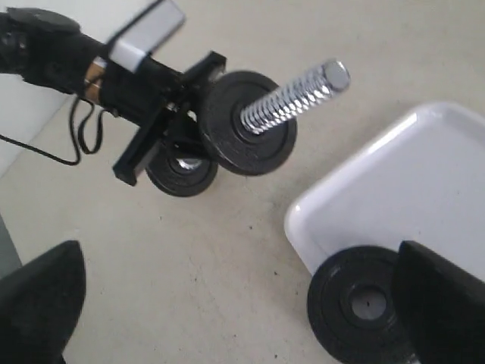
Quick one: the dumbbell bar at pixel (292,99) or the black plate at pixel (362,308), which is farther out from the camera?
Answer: black plate
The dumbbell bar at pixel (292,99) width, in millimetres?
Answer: 21
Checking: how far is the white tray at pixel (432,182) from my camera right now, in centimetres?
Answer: 32.4
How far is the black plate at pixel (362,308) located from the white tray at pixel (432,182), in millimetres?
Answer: 124
